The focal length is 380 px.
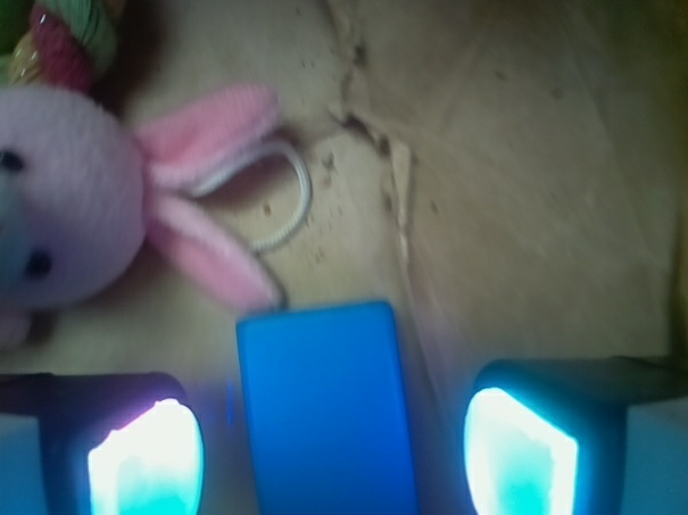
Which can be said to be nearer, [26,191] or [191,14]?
[26,191]

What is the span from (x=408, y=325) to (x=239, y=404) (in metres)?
0.040

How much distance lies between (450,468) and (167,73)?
0.107 metres

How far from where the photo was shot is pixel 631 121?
0.276 ft

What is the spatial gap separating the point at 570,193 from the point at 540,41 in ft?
0.118

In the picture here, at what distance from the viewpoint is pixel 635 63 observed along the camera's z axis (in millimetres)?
81

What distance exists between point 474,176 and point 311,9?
53 millimetres

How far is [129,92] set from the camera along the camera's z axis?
80mm

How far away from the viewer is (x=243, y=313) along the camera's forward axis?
0.079m

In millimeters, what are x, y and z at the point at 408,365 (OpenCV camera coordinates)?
(14, 23, 80)

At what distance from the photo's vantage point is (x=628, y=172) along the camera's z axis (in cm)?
8.5

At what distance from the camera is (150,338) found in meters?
0.078

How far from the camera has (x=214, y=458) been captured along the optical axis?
0.253 ft

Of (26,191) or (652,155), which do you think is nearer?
(26,191)

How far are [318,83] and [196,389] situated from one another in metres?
0.073

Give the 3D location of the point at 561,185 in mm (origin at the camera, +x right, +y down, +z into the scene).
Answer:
(49, -16, 86)

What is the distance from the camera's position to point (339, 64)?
0.084 m

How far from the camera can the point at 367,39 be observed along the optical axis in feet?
0.262

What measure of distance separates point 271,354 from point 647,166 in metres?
0.093

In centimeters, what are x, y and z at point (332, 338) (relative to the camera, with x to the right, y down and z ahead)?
(-0.2, 1.5, 6.9)

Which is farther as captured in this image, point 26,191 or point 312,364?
point 312,364
